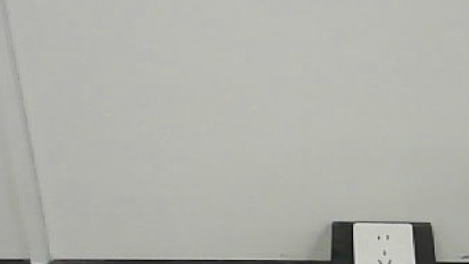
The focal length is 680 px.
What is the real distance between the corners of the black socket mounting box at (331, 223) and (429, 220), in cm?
14.3
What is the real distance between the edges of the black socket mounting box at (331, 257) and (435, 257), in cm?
14.7
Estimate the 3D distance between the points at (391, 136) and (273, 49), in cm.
20.0
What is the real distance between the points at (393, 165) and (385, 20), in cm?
20.3
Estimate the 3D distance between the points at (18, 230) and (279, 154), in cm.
41.6
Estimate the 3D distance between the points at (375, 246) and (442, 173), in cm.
14.0
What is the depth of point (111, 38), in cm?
89.3
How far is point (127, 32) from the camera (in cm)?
89.1
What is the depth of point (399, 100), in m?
0.92
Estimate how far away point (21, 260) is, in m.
1.04
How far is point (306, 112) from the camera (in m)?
0.94
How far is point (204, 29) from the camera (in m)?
0.88
